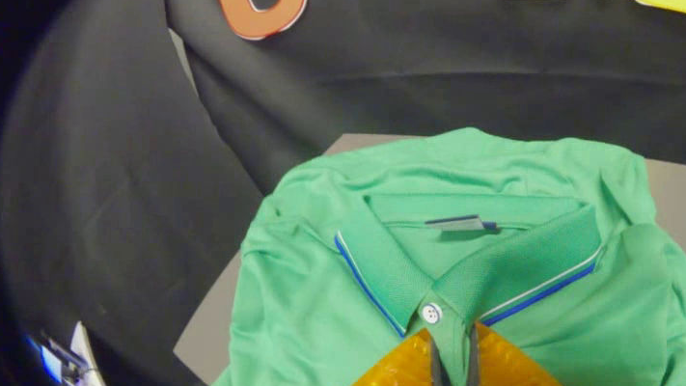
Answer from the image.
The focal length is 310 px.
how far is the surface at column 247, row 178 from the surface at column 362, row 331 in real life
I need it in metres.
The real-world distance between the surface at column 362, row 331 and the surface at column 247, row 178 is approximately 0.864 m.
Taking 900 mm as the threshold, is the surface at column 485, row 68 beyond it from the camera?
No
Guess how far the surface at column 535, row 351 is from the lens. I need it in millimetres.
The distance between the lens and the surface at column 535, row 351 is 100 mm.
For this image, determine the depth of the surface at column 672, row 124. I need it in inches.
The surface at column 672, row 124 is at a depth of 13.3 in.
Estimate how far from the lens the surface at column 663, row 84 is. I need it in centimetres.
The surface at column 663, row 84 has a depth from the camera of 29.5 cm.
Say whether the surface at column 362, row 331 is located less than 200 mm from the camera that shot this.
Yes
